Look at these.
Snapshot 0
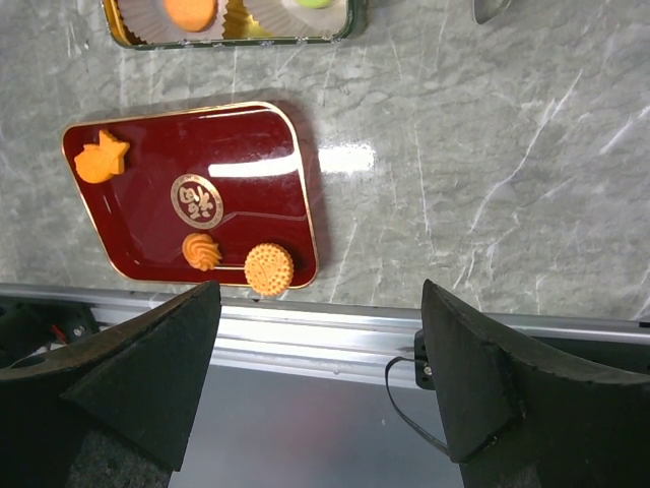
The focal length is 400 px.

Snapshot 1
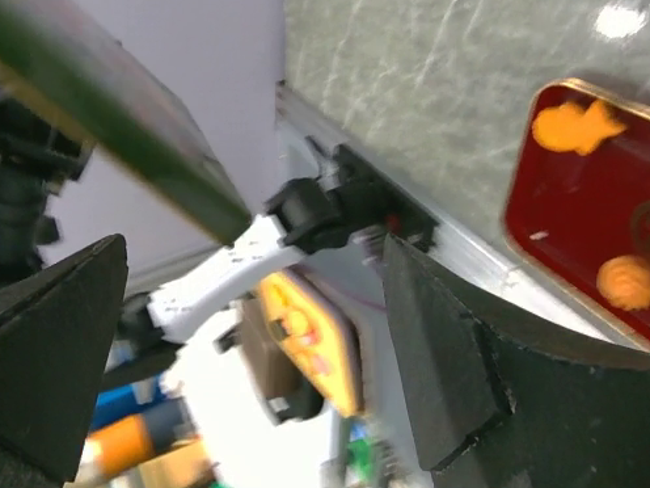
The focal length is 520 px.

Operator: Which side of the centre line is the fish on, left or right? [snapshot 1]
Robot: Right
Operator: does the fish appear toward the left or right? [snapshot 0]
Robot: Left
